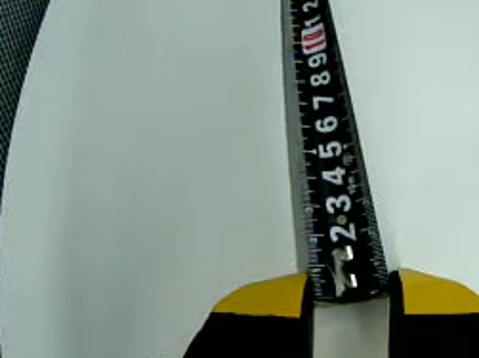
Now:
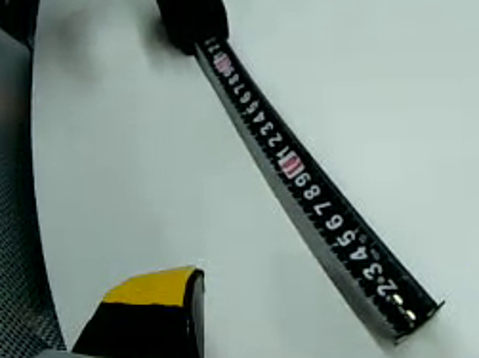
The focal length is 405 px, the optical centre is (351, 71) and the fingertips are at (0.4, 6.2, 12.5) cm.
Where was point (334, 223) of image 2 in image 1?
[326, 126]
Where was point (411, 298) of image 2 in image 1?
[363, 260]
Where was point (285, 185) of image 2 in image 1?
[295, 60]
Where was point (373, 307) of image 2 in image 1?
[313, 250]
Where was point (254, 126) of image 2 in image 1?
out of view
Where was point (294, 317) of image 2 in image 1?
[232, 213]
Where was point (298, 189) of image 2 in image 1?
[307, 70]
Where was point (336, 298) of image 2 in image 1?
[286, 216]
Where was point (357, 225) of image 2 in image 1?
[349, 140]
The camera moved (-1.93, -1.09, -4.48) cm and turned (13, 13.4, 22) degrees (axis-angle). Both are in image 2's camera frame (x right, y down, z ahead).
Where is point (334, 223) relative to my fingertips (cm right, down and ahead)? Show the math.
In image 1: (326, 126)
Lens distortion: small
Corrected for the turn = (326, 126) rotated by (-13, -13.4, -22) degrees = (269, 252)
Shift in x = 269 - 334 = -65 px
Pixels from centre = 269 - 351 = -82 px
Depth = (focal length * move right - pixels from centre * move ahead) / shift = (405 * (-1.93) - (-82) * (-4.48)) / (-65) = (-781.65 - 367.36) / (-65) = -1149.01 / (-65) = 17.7 cm
Right of the camera ~ -0.8 cm
Down from the camera ~ 7.0 cm
Offset = (right, down, depth) - fingertips = (-0.8, 7.0, 17.7) - (0.4, 6.2, 12.5) = (-1.2, 0.8, 5.2) cm
If I closed now, would that point be between the fingertips? no
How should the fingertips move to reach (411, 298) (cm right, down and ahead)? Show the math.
In image 1: (363, 260)
Lens distortion: too large to triangulate
Depth ~ 14.7 cm
Right of the camera ~ 2.5 cm
Down from the camera ~ 9.4 cm
Offset = (right, down, depth) - fingertips = (2.5, 9.4, 14.7) - (0.4, 6.2, 12.5) = (2.1, 3.2, 2.2) cm
If I closed now, would that point be between the fingertips? no
